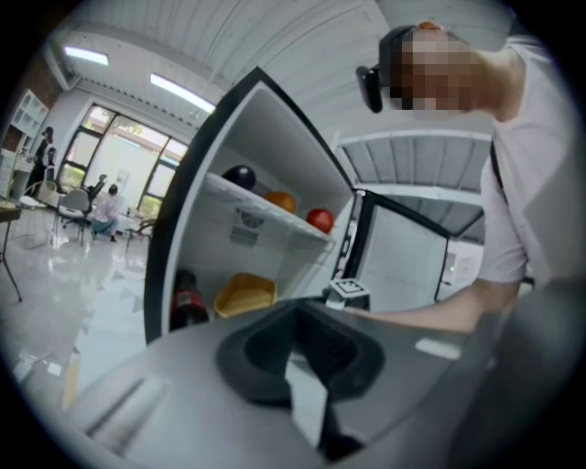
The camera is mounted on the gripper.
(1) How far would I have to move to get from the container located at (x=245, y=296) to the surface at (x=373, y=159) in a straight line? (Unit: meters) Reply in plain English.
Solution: A straight line from the container located at (x=245, y=296) to the surface at (x=373, y=159) would be 1.23 m long.
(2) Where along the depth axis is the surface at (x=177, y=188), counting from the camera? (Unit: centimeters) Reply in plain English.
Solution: Seen from the camera, the surface at (x=177, y=188) lies at a depth of 11 cm.
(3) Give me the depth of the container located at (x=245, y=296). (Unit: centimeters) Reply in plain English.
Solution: Along the camera's viewing axis, the container located at (x=245, y=296) is 32 cm out.
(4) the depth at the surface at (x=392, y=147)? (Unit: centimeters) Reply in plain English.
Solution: The depth of the surface at (x=392, y=147) is 75 cm.
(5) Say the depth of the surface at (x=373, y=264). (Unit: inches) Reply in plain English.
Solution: Measured from the camera, the surface at (x=373, y=264) is 14 in away.
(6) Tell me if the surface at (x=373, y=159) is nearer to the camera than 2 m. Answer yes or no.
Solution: Yes.
